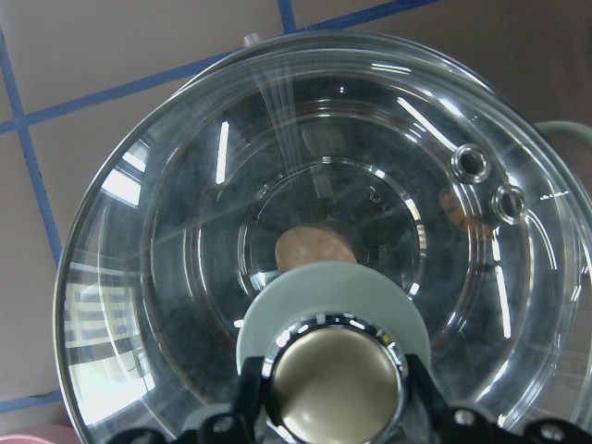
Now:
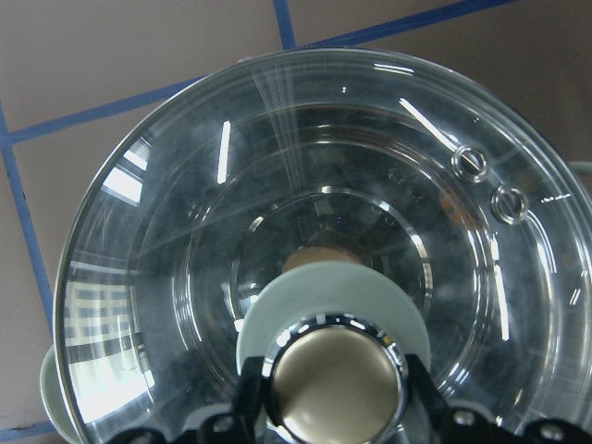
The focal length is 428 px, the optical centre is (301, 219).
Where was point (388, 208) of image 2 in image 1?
[384, 176]
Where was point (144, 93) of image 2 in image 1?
[153, 75]
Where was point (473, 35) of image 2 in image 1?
[464, 15]
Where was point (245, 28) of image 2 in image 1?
[248, 11]
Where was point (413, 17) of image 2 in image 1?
out of view
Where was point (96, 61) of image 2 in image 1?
[107, 45]
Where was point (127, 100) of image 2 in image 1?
[136, 82]
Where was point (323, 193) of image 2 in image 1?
[323, 163]
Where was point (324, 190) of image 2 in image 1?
[324, 160]
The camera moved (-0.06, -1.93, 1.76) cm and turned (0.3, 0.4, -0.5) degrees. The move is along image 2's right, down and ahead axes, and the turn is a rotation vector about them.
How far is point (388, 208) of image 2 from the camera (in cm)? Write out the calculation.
Match in image 1: (384, 176)
Lens distortion: small
Without the rotation = (384, 176) rotated by (-0.3, -0.4, 0.5) degrees = (381, 179)
Parallax in y = 179 - 208 = -29 px
Pixels from centre = 179 - 219 = -40 px
Depth = (focal length * move down - pixels from centre * move ahead) / parallax = (428 * (-1.93) - (-40) * 1.76) / (-29) = (-826.04 - (-70.4)) / (-29) = -755.64 / (-29) = 26.1 cm
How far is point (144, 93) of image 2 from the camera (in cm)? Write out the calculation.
Match in image 1: (153, 75)
Lens distortion: small
Without the rotation = (153, 75) rotated by (-0.3, -0.4, 0.5) degrees = (151, 76)
Parallax in y = 76 - 93 = -17 px
Pixels from centre = 76 - 219 = -143 px
Depth = (focal length * move down - pixels from centre * move ahead) / parallax = (428 * (-1.93) - (-143) * 1.76) / (-17) = (-826.04 - (-251.68)) / (-17) = -574.36 / (-17) = 33.8 cm
